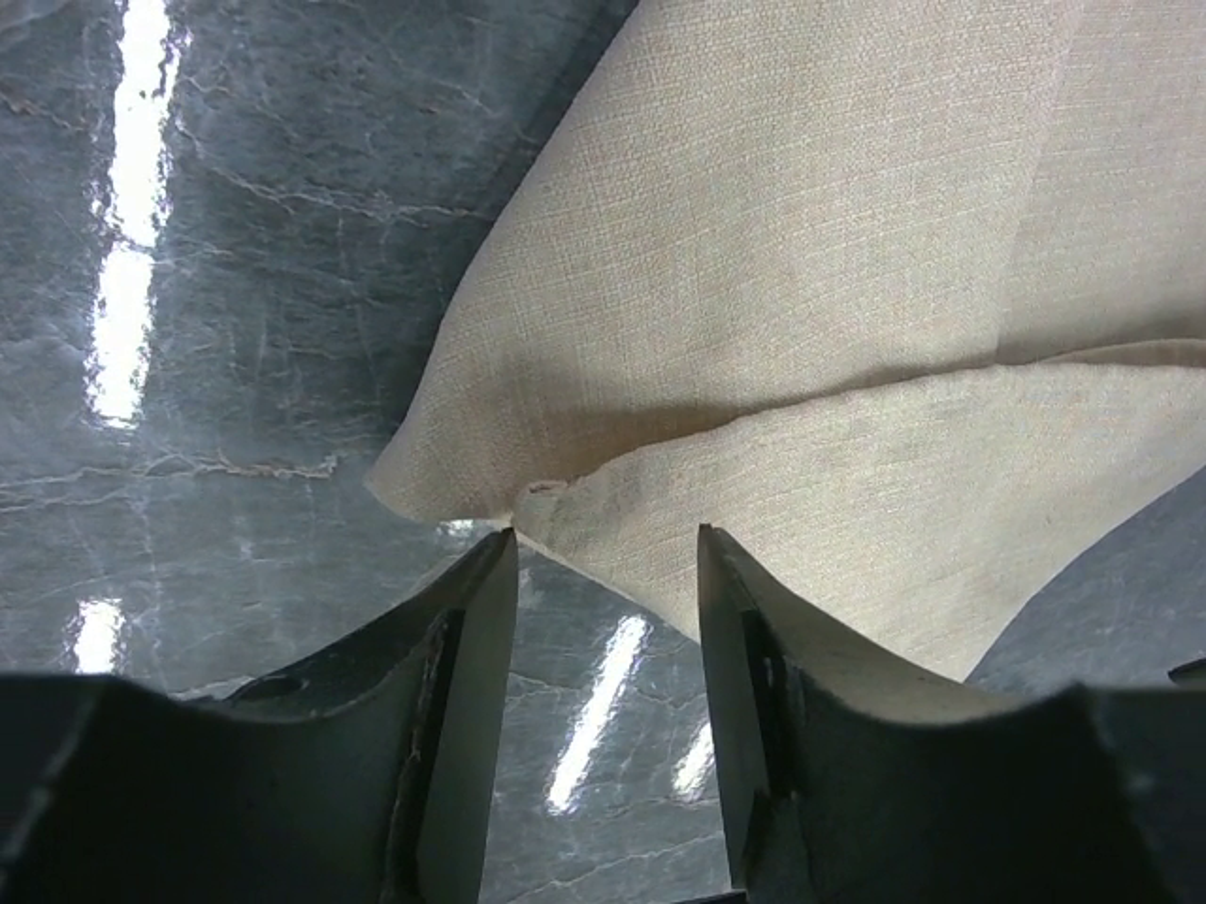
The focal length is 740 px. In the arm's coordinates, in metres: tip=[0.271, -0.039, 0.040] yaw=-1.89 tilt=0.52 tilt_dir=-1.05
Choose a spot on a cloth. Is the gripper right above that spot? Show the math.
Cloth: at (839, 281)
Where the gripper would land: (597, 535)
Error right in the picture ≈ 0.068 m
Error up in the picture ≈ 0.040 m
Picture right, in the arm's axes = (cos(yaw), sin(yaw)) = (cos(-1.89), sin(-1.89)) = (-0.314, -0.949)
Picture up, in the arm's axes = (-sin(yaw), cos(yaw)) = (0.949, -0.314)
Move = error right * picture right + error up * picture up = 0.068 * (-0.314, -0.949) + 0.040 * (0.949, -0.314) = (0.017, -0.077) m
New position = tip + move = (0.271, -0.039) + (0.017, -0.077) = (0.288, -0.116) m
Distance to move = sqrt(0.017^2 + (-0.077)^2) = 0.079 m
Lined up (within 0.02 m)? 0.079 >= 0.02, so no
